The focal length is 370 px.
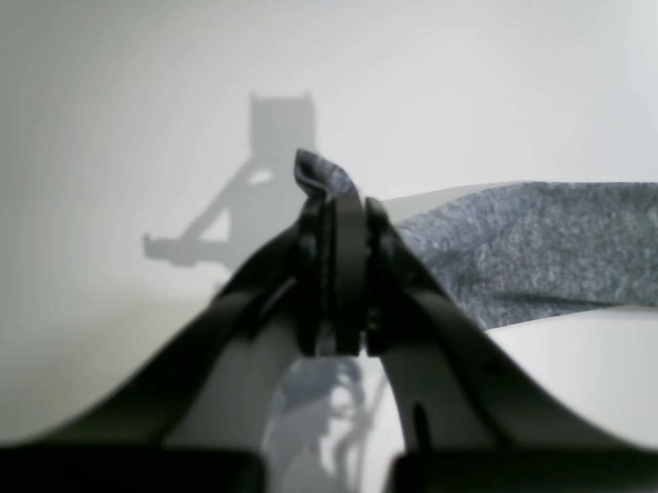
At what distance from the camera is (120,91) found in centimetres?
25.1

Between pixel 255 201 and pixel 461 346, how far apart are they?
7.13 inches

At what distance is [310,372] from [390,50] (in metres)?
0.192

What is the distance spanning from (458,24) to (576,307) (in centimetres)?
16.5

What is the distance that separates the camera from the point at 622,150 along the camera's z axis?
185 mm

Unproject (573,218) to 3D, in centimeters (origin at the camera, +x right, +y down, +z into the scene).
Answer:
(12.1, -1.4, 18.1)

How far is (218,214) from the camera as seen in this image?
232 mm

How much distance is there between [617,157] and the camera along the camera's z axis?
0.185 meters

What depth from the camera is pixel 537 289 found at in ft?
0.595

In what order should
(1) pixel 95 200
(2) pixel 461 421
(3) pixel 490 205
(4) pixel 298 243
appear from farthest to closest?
1. (1) pixel 95 200
2. (3) pixel 490 205
3. (4) pixel 298 243
4. (2) pixel 461 421

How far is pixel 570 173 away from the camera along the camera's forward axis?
189 mm

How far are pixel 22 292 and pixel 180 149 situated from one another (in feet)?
0.496

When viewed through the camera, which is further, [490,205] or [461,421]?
[490,205]

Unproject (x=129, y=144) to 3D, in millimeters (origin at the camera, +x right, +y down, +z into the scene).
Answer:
(-130, -66, 247)

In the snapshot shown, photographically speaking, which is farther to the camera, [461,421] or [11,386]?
[11,386]

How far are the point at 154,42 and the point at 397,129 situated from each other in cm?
17.0

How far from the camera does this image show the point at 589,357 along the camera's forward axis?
0.184 m

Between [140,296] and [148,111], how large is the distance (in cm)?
11.9

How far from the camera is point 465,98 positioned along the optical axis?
204 millimetres

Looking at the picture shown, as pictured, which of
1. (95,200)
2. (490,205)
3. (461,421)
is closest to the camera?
(461,421)

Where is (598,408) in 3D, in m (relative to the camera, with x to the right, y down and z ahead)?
(0.136, 0.082, 0.181)

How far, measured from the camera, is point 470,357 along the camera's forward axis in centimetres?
6.3

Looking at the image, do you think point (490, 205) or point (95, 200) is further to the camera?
point (95, 200)
